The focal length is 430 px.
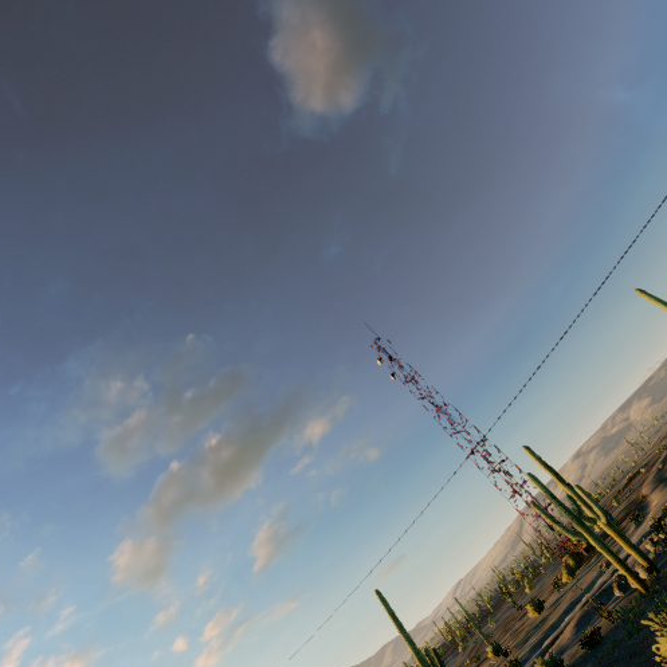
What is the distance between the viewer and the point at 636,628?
21.1m

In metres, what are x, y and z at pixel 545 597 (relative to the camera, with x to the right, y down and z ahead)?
(34.51, 41.93, 70.25)

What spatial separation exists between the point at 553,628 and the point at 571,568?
21.1 metres

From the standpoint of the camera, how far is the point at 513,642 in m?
58.6

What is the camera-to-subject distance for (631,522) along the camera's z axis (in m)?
59.3

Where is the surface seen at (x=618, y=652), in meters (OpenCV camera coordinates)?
(13.54, 14.90, 20.57)

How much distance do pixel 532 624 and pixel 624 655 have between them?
4599cm

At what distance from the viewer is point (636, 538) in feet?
143

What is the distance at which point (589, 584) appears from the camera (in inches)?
1779

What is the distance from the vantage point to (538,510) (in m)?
27.0

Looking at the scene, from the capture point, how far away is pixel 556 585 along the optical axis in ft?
203

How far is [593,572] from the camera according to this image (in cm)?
4967

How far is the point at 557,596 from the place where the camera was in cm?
5954

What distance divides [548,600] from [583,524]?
51.1 metres

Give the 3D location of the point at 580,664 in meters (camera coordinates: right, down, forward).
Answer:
(13.40, 17.59, 23.62)
